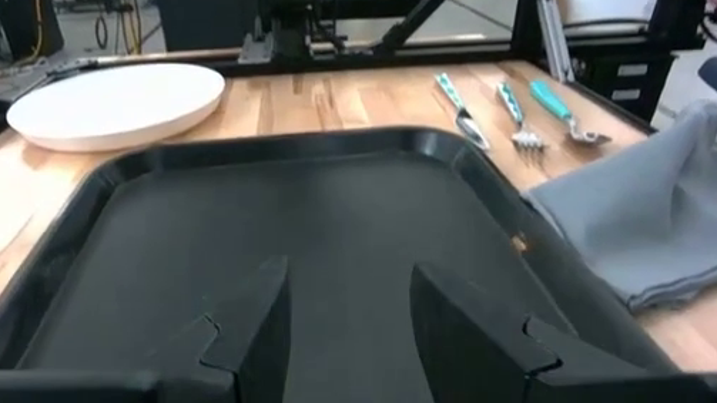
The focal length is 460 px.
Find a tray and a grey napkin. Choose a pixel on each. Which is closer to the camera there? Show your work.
Tray: pixel (367, 204), depth ≈ 37.7 cm
Grey napkin: pixel (654, 211), depth ≈ 31.0 cm
Depths: 31.0 < 37.7
Answer: grey napkin
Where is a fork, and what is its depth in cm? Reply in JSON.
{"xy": [528, 143], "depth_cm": 47.0}
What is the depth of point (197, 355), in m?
0.062
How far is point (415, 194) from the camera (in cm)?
38.6
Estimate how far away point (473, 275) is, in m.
0.301
